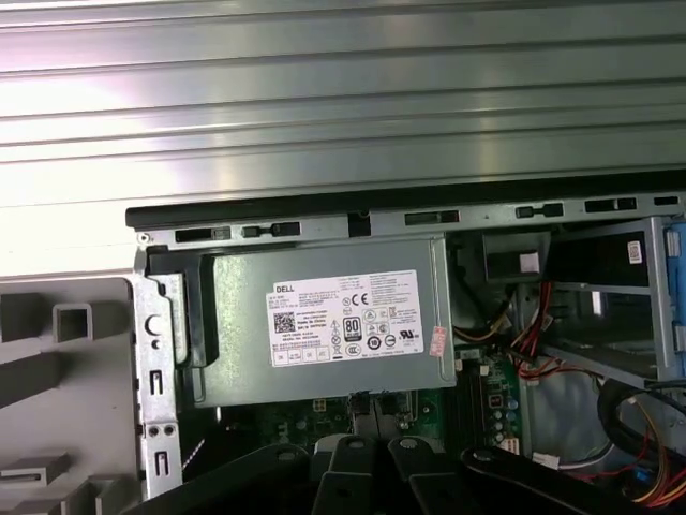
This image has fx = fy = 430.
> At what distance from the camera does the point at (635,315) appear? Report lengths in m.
Looks like 0.366 m.
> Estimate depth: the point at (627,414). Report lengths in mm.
Around 327 mm.
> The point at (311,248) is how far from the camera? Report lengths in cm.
I'd estimate 21.3 cm.
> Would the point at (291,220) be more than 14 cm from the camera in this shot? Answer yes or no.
Yes
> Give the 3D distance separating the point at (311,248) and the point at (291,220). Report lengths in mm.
That's roughly 18 mm.
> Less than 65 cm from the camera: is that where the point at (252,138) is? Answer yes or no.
Yes
